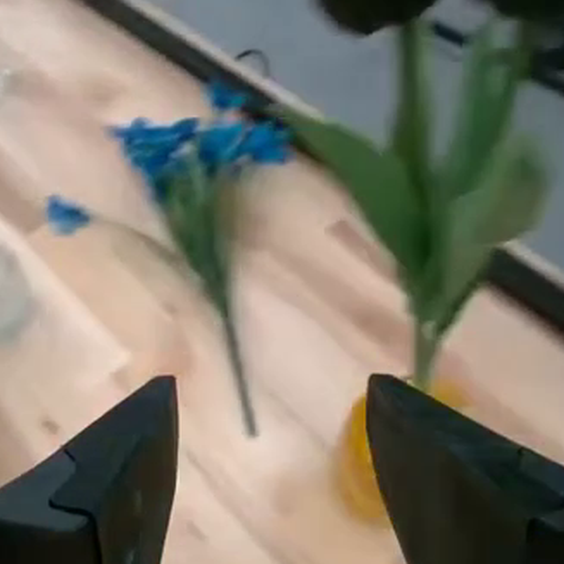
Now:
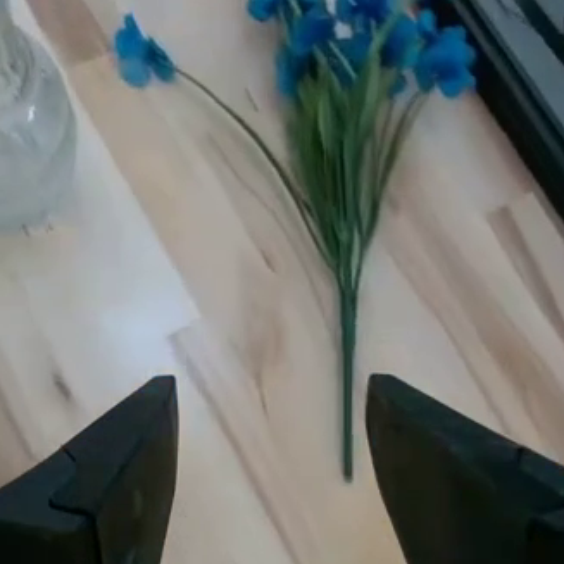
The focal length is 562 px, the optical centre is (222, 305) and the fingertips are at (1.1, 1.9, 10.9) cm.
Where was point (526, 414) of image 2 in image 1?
[391, 358]
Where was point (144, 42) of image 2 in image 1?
[64, 207]
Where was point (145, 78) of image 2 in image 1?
[72, 228]
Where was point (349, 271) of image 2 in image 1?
[221, 299]
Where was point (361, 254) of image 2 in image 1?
[226, 285]
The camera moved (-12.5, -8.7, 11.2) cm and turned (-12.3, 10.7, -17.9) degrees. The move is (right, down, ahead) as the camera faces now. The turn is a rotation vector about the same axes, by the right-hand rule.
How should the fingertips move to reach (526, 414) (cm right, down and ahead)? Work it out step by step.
Match in image 1: (391, 358)
Lens distortion: small
Corrected for the turn = (391, 358) rotated by (12.3, -10.7, 17.9) degrees = (277, 270)
Shift in x = 277 - 526 = -249 px
Pixels from centre = 277 - 222 = 55 px
Depth = (focal length * move right - pixels from centre * move ahead) / shift = (562 * (-12.5) - 55 * 11.2) / (-249) = (-7025 - 616) / (-249) = -7641 / (-249) = 30.7 cm
Right of the camera = (x - centre x) * depth / focal length = (526 - 222) * 30.7 / 562 = 16.6 cm
Down from the camera = (y - centre y) * depth / focal length = (414 - 305) * 30.7 / 562 = 6.0 cm
From the fingertips = (right, down, depth) - fingertips = (16.6, 6.0, 30.7) - (1.1, 1.9, 10.9) = (15.5, 4.1, 19.8) cm
If I closed now, would that point be between the fingertips? no
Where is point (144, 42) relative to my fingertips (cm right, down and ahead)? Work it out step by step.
Match in image 1: (64, 207)
Lens distortion: small
Corrected for the turn = (64, 207) rotated by (12.3, -10.7, 17.9) degrees = (-7, -5)
Shift in x = -7 - 144 = -151 px
Pixels from centre = -7 - 222 = -229 px
Depth = (focal length * move right - pixels from centre * move ahead) / shift = (562 * (-12.5) - (-229) * 11.2) / (-151) = (-7025 - (-2564.8)) / (-151) = -4460.2 / (-151) = 29.5 cm
Right of the camera = (x - centre x) * depth / focal length = (144 - 222) * 29.5 / 562 = -4.1 cm
Down from the camera = (y - centre y) * depth / focal length = (42 - 305) * 29.5 / 562 = -13.8 cm
From the fingertips = (right, down, depth) - fingertips = (-4.1, -13.8, 29.5) - (1.1, 1.9, 10.9) = (-5.2, -15.7, 18.6) cm
If I closed now, would that point be between the fingertips? no
